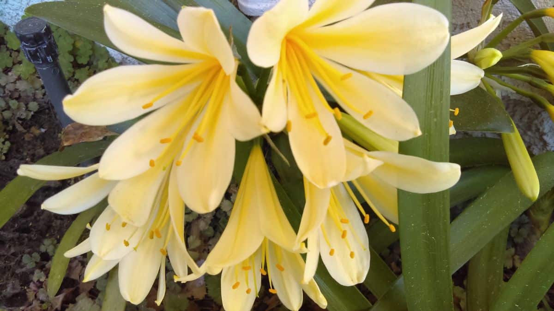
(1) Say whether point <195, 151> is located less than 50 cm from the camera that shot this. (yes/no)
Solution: Yes.
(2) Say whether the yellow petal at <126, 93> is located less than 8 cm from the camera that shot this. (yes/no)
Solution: No.
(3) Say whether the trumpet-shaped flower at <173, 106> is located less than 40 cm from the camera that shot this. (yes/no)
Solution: Yes.
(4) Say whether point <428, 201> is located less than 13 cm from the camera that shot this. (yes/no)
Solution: No.
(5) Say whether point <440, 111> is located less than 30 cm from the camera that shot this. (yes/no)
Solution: Yes.
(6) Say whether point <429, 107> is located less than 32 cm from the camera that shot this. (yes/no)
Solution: Yes.
